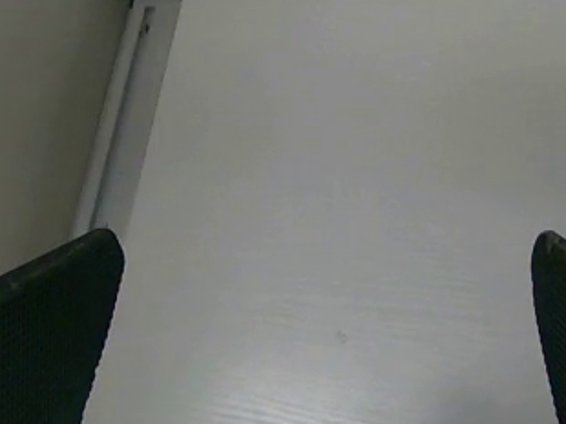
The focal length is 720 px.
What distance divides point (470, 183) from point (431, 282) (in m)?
0.070

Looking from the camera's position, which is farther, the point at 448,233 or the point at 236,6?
the point at 236,6

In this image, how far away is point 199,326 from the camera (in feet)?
1.538

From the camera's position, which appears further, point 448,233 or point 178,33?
point 178,33

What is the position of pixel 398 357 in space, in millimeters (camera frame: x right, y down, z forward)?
(71, 87, 435)

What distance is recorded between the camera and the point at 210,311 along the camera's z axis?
47.0 centimetres

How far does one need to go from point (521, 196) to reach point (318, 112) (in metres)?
0.150

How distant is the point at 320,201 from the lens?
478 mm

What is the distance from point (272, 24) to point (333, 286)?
0.204 metres

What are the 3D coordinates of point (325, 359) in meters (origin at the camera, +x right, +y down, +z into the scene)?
(0.027, 0.089, 0.444)

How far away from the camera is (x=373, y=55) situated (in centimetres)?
50.4

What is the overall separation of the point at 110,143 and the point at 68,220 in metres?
0.063

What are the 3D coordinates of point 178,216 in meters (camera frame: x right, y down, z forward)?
(-0.070, 0.002, 0.498)

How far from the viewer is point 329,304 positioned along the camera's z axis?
1.492 feet

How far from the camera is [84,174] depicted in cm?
54.9

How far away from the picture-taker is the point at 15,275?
11.8cm

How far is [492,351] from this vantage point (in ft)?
1.390

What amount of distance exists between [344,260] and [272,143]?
9.8cm

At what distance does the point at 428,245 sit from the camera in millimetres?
453
